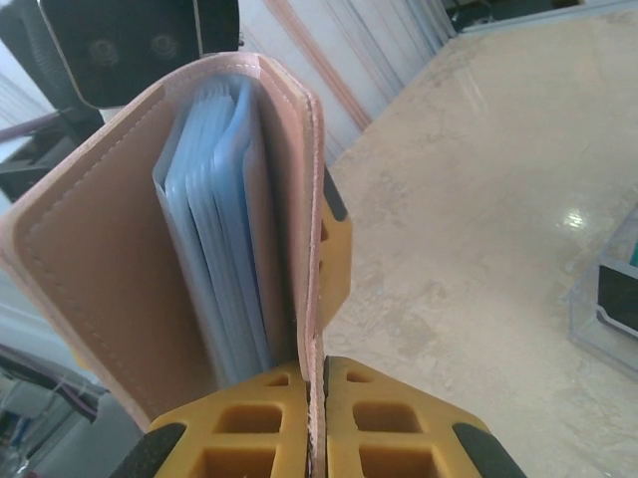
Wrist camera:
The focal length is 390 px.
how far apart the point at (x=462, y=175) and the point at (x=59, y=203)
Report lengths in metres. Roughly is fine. 0.49 m
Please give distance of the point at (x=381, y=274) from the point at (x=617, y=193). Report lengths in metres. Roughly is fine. 0.25 m
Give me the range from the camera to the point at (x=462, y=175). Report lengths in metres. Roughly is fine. 0.50 m
